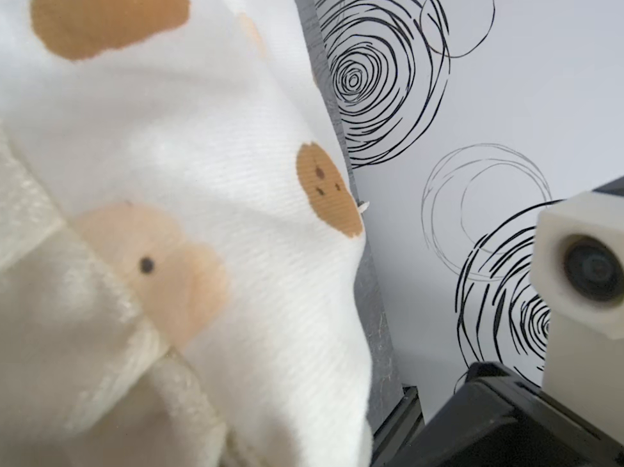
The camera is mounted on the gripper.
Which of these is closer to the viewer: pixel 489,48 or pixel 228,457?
Closer: pixel 228,457
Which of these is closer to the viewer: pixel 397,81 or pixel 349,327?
Closer: pixel 349,327
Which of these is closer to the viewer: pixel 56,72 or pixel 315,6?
Closer: pixel 56,72
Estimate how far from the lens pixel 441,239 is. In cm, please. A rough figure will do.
Approximately 70 cm.
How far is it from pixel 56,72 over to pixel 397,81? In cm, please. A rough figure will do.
Around 70 cm.
